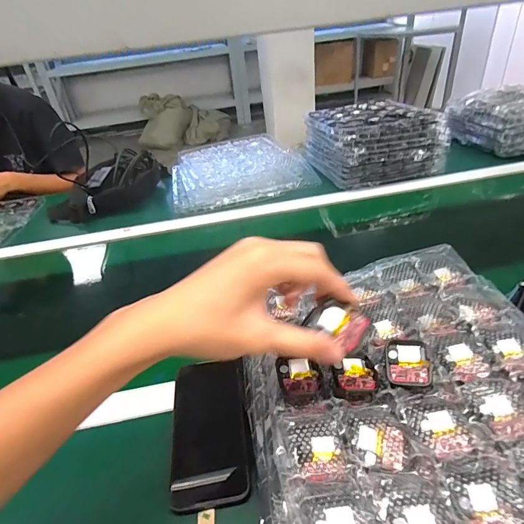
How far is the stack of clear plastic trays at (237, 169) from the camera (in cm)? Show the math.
Opposite edges: (171, 200), (314, 169)
Actual span ≈ 38.6 cm
Span in the image = sqrt((314 - 171)^2 + (200 - 169)^2) = 146 px
Focal length ≈ 360 px
Depth = focal length * actual span / span in the image = 360 * 38.6 / 146 = 95.2 cm
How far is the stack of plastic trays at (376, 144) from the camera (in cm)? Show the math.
Opposite edges: (305, 156), (448, 129)
Actual span ≈ 38.3 cm
Span in the image = sqrt((448 - 305)^2 + (156 - 129)^2) = 146 px
Depth = focal length * actual span / span in the image = 360 * 38.3 / 146 = 94.4 cm
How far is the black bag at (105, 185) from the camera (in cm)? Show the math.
Opposite edges: (52, 221), (157, 161)
Actual span ≈ 30.7 cm
Span in the image = sqrt((157 - 52)^2 + (221 - 161)^2) = 121 px
Depth = focal length * actual span / span in the image = 360 * 30.7 / 121 = 91.3 cm
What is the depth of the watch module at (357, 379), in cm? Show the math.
Opposite edges: (333, 379), (378, 379)
Actual span ≈ 3.9 cm
Span in the image = 378 - 333 = 45 px
Depth = focal length * actual span / span in the image = 360 * 3.9 / 45 = 31.2 cm
